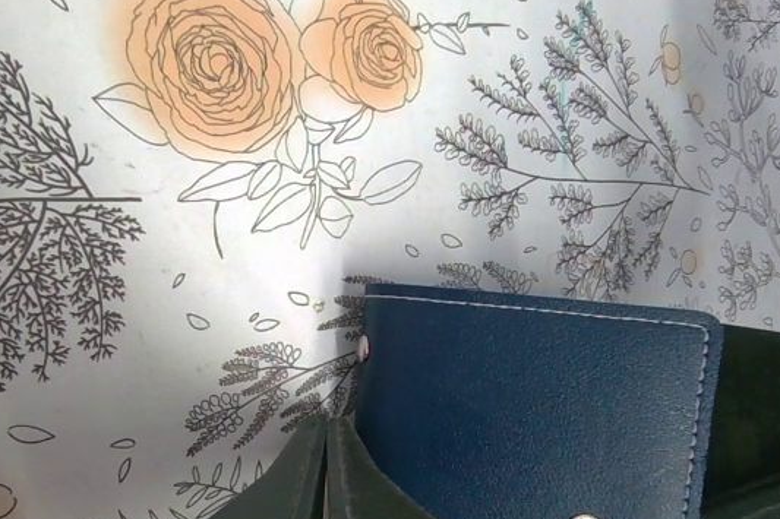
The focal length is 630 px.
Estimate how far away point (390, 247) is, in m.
0.160
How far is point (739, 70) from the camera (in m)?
0.229
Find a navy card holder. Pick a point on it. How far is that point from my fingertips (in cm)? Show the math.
Where the fingertips would meet: pixel (327, 428), depth ≈ 14.9 cm
Navy card holder: pixel (533, 414), depth ≈ 14.3 cm
Ahead = object depth - fingertip depth = 14.3 - 14.9 = -0.6 cm
Right of the fingertips ≈ 4.7 cm
Down from the fingertips ≈ -0.4 cm
Total distance = √(ahead² + right² + down²) = √((-0.6)² + 4.7² + (-0.4)²) = 4.8 cm
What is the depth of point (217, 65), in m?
0.135
